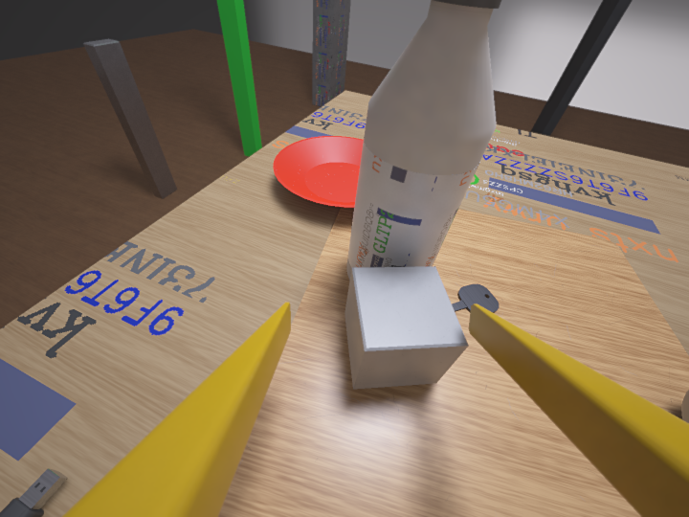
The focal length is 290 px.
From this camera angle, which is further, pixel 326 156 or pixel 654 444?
pixel 326 156

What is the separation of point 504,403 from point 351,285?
11.9cm

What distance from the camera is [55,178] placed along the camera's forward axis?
164.9 centimetres

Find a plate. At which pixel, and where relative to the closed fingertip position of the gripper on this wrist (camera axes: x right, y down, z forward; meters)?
(322, 168), offset (-0.045, -0.136, 0.201)

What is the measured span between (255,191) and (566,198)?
37.2 cm

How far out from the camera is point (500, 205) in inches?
12.91

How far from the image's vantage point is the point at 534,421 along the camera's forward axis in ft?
0.557

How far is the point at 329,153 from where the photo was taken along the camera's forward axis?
14.06 inches

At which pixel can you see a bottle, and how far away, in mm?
(424, 139), 129 mm

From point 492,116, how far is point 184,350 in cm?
21.8

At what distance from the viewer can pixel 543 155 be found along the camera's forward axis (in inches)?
17.00

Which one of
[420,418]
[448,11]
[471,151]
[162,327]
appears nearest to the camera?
[448,11]

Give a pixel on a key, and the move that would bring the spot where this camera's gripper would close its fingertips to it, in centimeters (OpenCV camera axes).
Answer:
(476, 296), offset (8.7, 0.1, 8.7)

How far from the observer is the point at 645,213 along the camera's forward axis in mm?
343

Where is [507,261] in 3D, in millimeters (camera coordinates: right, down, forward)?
(150, 3, 263)

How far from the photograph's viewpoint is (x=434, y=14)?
0.118 meters

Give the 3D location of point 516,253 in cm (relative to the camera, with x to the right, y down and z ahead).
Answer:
(16.4, -0.5, 27.2)

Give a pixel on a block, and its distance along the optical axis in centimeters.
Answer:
(400, 326), 14.5 centimeters

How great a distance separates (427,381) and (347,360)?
5.1 centimetres

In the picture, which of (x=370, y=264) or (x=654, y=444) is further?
(x=370, y=264)

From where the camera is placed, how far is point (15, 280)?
1.163 meters
